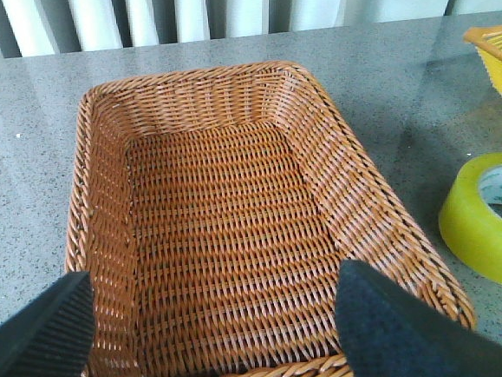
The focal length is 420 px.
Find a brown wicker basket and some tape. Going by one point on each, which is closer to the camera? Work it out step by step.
Brown wicker basket: pixel (227, 189), depth ≈ 40.2 cm
Tape: pixel (470, 222), depth ≈ 33.8 cm
Depths: 33.8 < 40.2
Answer: tape
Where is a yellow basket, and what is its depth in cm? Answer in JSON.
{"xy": [487, 38], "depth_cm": 50.0}
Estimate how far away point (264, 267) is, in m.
0.337
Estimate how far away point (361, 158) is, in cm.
35.3
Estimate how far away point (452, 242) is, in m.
0.361
